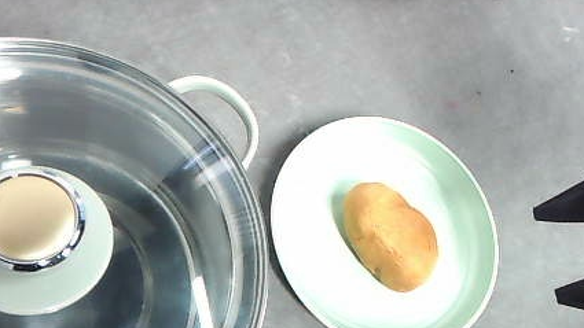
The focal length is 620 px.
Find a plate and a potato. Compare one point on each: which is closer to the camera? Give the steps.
Plate: pixel (366, 148), depth ≈ 55.5 cm
Potato: pixel (390, 236), depth ≈ 49.0 cm
Depths: 49.0 < 55.5
Closer: potato
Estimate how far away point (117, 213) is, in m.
0.440
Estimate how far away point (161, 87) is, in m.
0.360
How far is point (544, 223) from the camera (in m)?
0.596
